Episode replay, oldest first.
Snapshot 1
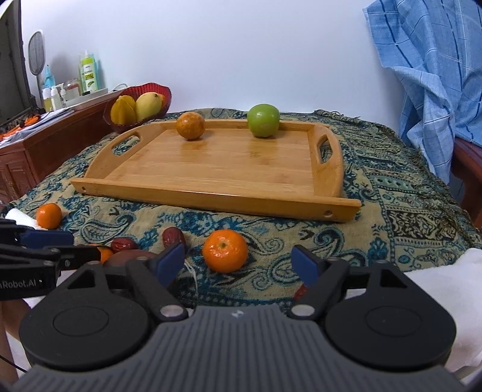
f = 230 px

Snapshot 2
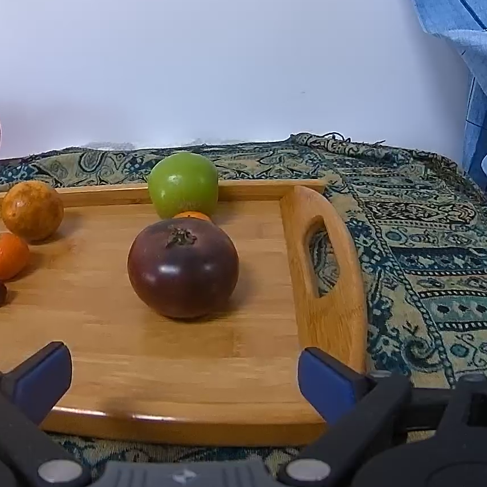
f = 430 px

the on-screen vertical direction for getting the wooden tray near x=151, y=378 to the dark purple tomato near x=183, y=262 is up
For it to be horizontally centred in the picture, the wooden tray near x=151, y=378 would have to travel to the right.
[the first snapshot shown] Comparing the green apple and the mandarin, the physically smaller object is the mandarin.
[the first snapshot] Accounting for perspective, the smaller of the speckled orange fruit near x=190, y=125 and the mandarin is the mandarin.
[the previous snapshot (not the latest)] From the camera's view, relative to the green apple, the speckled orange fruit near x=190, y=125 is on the left.
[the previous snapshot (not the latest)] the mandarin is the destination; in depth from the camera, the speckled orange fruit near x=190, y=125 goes closer
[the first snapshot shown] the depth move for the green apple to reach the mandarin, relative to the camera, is closer
